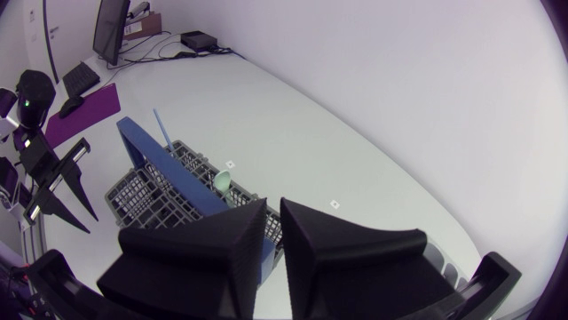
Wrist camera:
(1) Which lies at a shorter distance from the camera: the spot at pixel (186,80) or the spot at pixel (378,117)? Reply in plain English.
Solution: The spot at pixel (378,117) is closer.
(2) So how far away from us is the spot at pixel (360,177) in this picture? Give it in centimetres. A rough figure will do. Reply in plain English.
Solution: Close to 45 cm.
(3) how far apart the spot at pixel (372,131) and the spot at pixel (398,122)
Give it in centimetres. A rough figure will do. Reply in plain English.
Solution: Approximately 9 cm.
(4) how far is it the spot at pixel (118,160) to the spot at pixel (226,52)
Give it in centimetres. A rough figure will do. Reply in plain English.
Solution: I get 70 cm.
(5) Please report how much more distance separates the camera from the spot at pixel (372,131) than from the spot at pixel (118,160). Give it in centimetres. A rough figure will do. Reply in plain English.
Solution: About 19 cm further away.
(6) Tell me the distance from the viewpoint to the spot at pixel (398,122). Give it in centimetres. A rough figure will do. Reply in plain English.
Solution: The depth is 48 cm.
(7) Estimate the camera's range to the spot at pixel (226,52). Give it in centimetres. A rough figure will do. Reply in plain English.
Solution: Roughly 86 cm.
